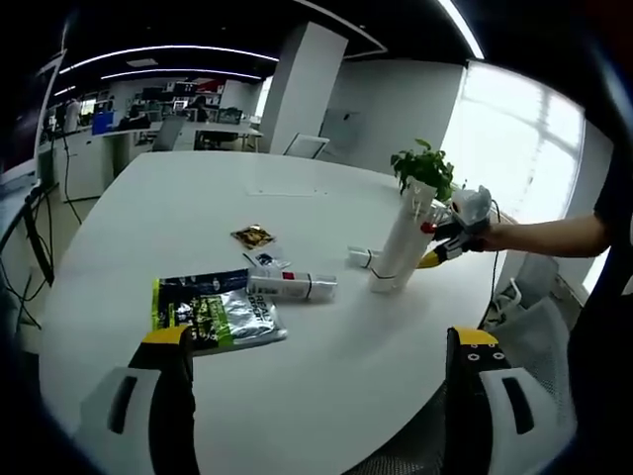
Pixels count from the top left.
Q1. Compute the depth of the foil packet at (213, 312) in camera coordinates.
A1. approximately 0.214 m

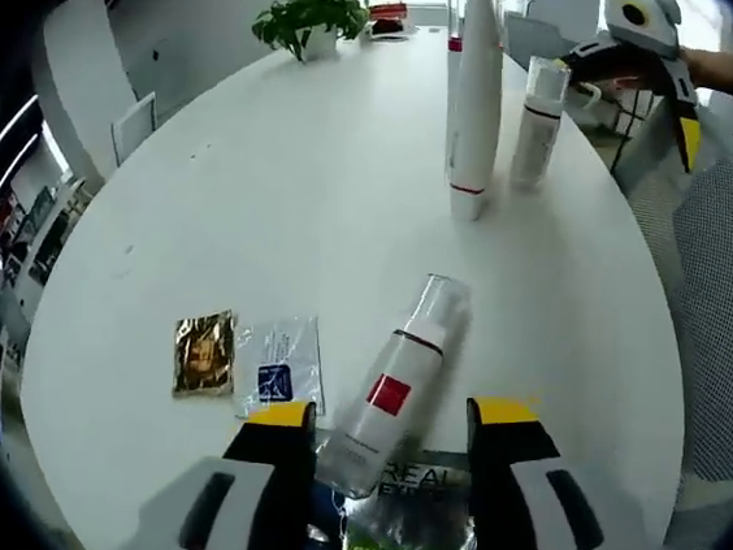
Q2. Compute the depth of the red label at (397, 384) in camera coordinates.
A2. approximately 0.116 m

